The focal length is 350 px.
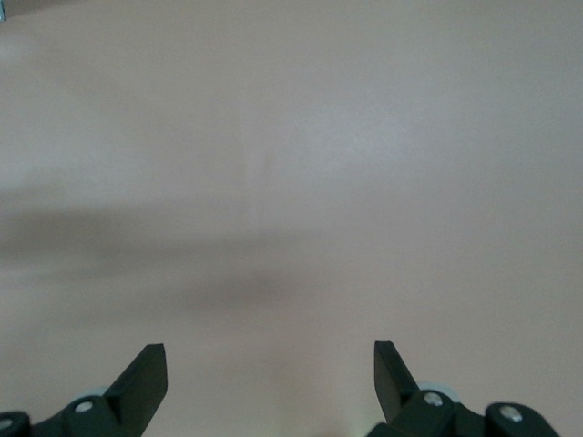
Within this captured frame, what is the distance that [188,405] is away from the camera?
0.725 metres

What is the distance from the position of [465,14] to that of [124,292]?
32.28 inches

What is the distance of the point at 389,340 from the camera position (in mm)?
689

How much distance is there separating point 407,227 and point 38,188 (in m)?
0.716

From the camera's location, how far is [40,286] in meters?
0.707

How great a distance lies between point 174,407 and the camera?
28.59 inches

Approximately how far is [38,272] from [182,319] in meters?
0.306

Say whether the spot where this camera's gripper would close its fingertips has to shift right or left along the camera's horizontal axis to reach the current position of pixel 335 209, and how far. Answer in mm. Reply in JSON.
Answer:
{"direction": "right", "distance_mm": 89}

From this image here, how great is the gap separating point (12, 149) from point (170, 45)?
37.1 cm

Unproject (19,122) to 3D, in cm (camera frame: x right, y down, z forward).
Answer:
(-52.5, -18.7, 66.8)

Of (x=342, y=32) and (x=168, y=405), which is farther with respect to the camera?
(x=168, y=405)

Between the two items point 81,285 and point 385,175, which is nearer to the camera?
point 385,175

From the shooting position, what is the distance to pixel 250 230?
0.674 metres

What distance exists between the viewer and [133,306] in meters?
0.703

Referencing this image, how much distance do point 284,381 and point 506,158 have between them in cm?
60.3

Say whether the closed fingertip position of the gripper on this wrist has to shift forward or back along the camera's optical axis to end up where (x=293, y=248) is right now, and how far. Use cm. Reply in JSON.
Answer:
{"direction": "forward", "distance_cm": 51.1}

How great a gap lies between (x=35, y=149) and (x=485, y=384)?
0.992 meters

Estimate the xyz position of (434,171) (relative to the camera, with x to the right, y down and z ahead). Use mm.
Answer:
(259, -89, 646)

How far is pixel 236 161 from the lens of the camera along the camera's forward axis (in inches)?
25.95

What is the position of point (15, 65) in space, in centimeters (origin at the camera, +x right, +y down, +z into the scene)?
(-52.0, -29.0, 65.5)

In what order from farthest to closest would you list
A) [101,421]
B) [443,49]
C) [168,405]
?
[168,405] > [443,49] > [101,421]

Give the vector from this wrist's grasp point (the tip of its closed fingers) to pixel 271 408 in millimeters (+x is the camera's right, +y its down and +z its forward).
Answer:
(-34, 326, 554)

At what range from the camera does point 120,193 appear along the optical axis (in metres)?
0.676

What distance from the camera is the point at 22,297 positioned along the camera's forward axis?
0.711m

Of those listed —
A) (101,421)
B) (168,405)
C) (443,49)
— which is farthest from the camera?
(168,405)

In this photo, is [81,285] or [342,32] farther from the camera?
[81,285]

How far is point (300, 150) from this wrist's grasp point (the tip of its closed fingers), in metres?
0.523
